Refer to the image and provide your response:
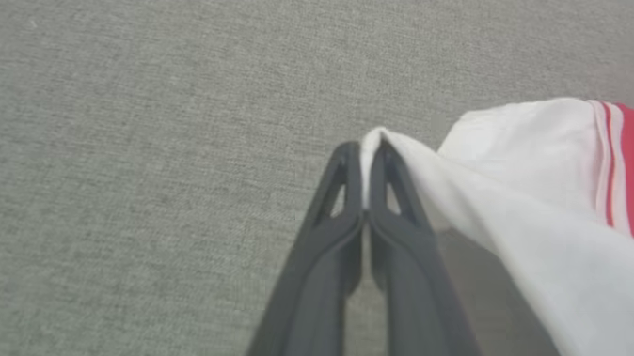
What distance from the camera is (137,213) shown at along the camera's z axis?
0.164 meters

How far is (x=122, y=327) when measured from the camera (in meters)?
0.147

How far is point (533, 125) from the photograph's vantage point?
19.4cm

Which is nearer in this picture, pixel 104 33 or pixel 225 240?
pixel 225 240

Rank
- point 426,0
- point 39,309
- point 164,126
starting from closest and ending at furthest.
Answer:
point 39,309 < point 164,126 < point 426,0

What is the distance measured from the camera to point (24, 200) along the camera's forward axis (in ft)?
0.535

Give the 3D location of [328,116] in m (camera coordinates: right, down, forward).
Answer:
(0.005, -0.026, 0.193)

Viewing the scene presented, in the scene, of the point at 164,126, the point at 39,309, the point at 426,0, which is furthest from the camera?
the point at 426,0

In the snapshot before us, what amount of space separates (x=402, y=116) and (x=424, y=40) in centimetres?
5.7

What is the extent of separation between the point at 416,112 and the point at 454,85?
0.098 ft

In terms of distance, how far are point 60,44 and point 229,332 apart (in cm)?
14.1

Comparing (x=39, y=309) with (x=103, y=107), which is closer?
(x=39, y=309)

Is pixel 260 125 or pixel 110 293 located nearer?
pixel 110 293

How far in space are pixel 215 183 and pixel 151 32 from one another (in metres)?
0.086

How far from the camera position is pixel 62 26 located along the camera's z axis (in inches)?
8.14

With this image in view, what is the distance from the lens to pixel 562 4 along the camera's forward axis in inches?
10.73

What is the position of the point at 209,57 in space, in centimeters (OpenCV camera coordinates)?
(-4.7, -5.3, 20.5)

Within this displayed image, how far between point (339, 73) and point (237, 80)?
45mm

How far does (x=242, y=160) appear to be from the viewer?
178mm

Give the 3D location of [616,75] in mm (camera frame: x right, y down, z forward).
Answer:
(168, -57, 232)

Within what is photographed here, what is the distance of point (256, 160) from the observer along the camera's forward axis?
0.586 ft

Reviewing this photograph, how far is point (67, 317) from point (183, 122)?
0.075 m

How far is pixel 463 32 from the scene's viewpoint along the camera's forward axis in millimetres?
238
